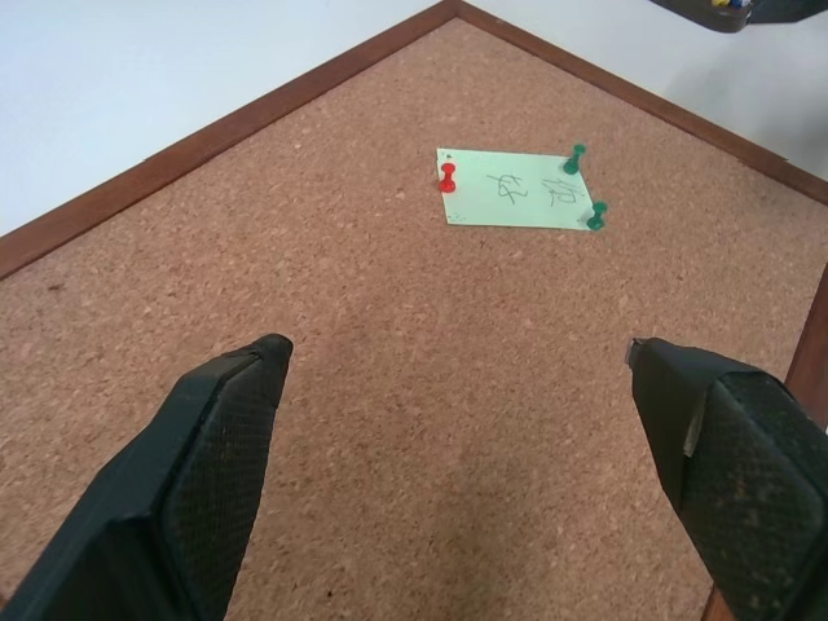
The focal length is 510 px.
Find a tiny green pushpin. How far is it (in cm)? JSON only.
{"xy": [573, 164], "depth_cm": 26.2}
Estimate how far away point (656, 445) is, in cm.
9.1
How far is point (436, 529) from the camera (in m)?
0.158
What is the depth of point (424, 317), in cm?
20.2
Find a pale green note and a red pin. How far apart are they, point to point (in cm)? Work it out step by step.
Pale green note: at (505, 188), depth: about 25.0 cm
Red pin: at (446, 186), depth: about 24.4 cm
Difference across the image: about 2.9 cm
Depth difference = 25.0 - 24.4 = 0.6 cm
Total distance = sqrt(difference across the image^2 + depth difference^2) = sqrt(2.9^2 + 0.6^2) = 3.0 cm
